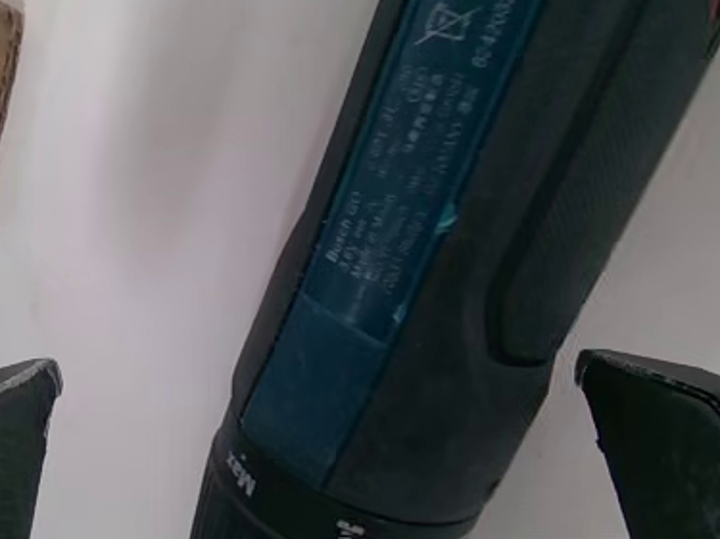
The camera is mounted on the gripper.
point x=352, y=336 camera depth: 8.8 centimetres
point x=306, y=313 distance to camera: 9.2 centimetres
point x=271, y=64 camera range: 12.3 centimetres
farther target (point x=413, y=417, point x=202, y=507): point x=202, y=507
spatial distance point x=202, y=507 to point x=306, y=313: 3.8 centimetres
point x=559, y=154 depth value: 8.0 centimetres
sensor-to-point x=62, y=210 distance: 14.0 centimetres
